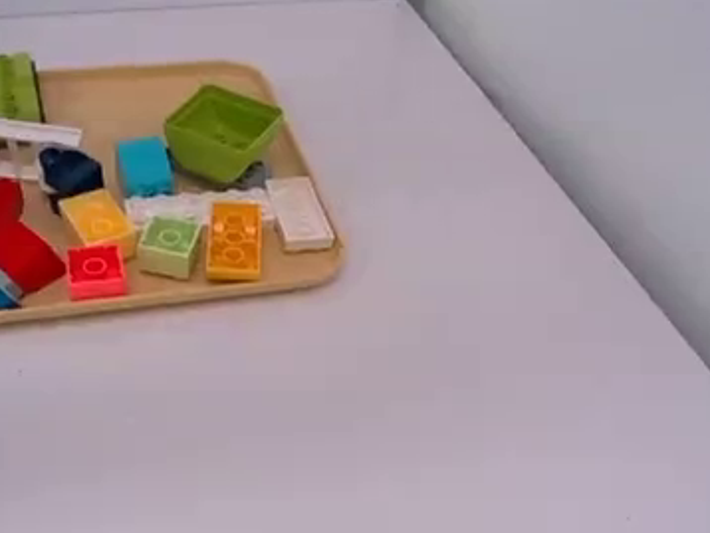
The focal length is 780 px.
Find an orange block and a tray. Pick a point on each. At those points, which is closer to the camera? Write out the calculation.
Orange block: at (233, 252), depth ≈ 47.4 cm
Tray: at (114, 104), depth ≈ 61.3 cm
Compare the depths: 47.4 < 61.3
Closer: orange block
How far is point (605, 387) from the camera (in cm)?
45.1
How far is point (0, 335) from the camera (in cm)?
44.4
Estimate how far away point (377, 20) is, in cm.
75.8
